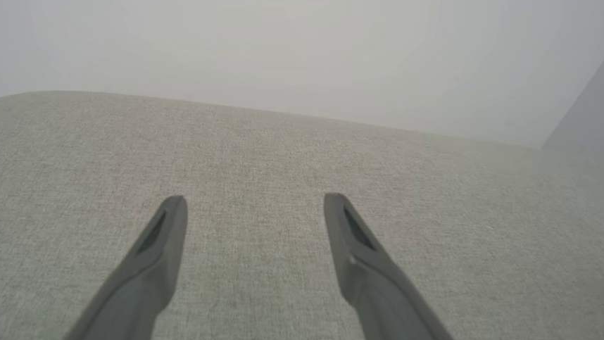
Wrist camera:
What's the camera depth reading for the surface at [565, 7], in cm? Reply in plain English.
The estimated depth of the surface at [565, 7] from the camera is 56.9 cm.
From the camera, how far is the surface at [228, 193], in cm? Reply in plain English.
The depth of the surface at [228, 193] is 25.0 cm.
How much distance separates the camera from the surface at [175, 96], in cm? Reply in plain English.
The photo places the surface at [175, 96] at a depth of 54.9 cm.
